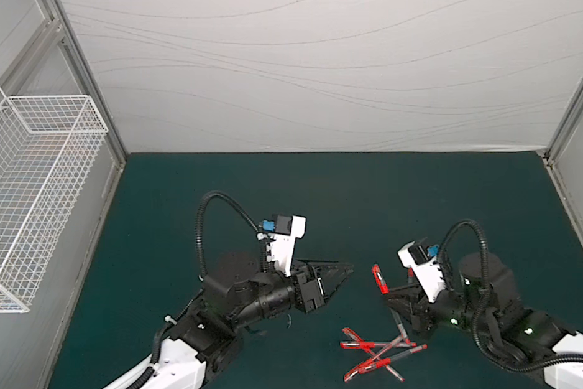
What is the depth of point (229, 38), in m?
1.006
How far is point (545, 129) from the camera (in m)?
1.230
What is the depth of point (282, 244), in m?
0.681
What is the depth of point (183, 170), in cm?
121.7
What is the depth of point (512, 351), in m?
0.591
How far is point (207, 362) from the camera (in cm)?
56.7
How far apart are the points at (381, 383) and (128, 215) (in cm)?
74.0
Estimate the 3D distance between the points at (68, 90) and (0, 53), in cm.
21.3
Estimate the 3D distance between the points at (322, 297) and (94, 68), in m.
0.787
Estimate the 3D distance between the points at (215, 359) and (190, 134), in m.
0.768
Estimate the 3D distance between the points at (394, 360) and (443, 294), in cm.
23.8
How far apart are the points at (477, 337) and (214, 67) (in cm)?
80.7
